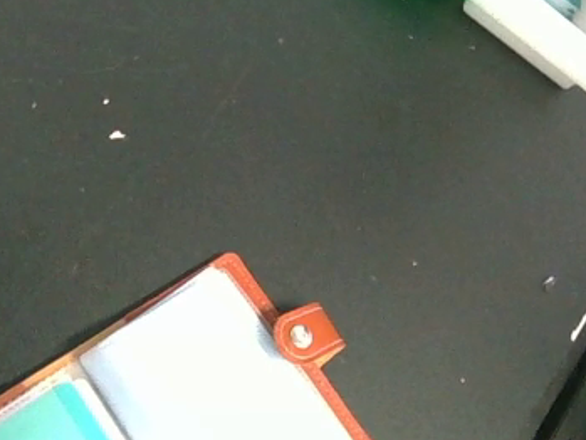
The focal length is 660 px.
Input: How far off is point 519,264 from whoever took this picture? Tell me briefly.
Output: 377 millimetres from the camera.
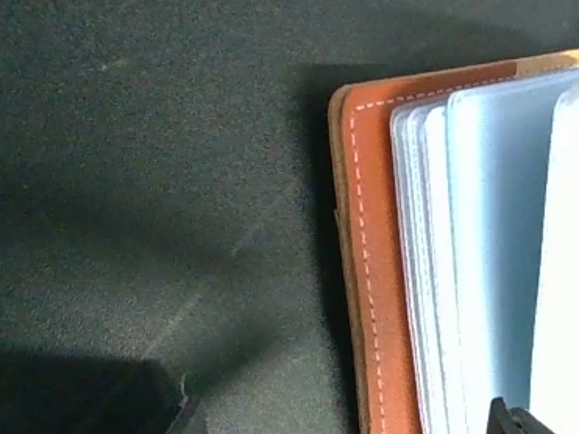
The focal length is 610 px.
Input: How far off is point 528,124 from whoever took this picture? Tell me briefly.
Output: 108 millimetres from the camera.
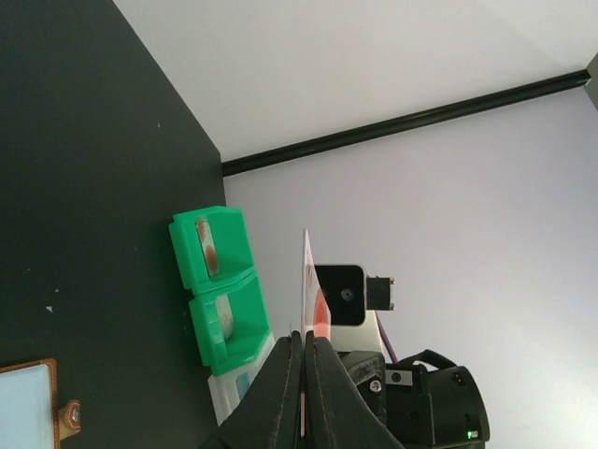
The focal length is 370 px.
Input: How far off is point 302,43 from whoever took this picture? Tell me briefly.
Output: 687 millimetres from the camera.
